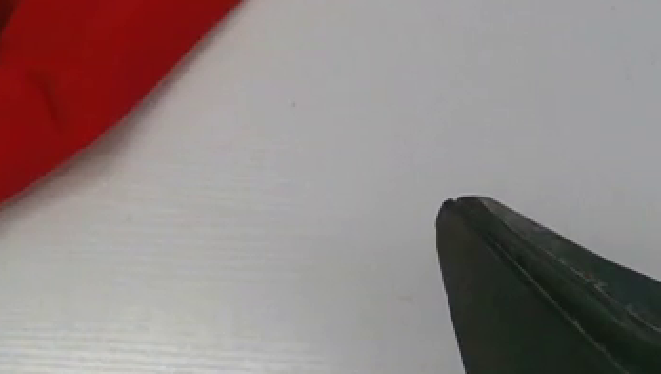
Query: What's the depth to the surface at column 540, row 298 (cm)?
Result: Maybe 11.1 centimeters.
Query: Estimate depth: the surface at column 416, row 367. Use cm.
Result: The depth is 42.7 centimeters.
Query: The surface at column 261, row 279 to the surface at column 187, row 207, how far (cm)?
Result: 5.9 centimeters
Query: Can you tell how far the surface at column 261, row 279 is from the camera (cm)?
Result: The camera is 44.4 centimeters from the surface at column 261, row 279.
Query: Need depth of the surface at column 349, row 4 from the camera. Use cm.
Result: About 50.7 centimeters.
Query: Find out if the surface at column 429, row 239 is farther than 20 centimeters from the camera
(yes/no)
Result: Yes
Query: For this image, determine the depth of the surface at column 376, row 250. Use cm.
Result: Estimated at 45.0 centimeters.
